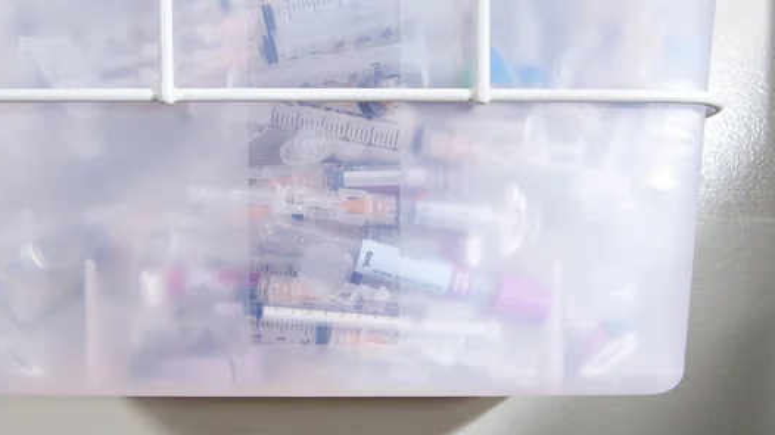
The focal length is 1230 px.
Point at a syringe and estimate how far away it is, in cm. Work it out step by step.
Pixel: (382, 322)
Edge pixels: (261, 310), (497, 331)
Apparent size = sqrt((497 - 261)^2 + (331 - 310)^2) = 237 px
Physical size ≈ 9.0 cm
Depth = focal length * physical size / apparent size = 1230 * 9.0 / 237 = 46.7 cm
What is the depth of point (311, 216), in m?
0.464
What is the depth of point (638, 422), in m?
0.578
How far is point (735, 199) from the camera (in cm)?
57.1
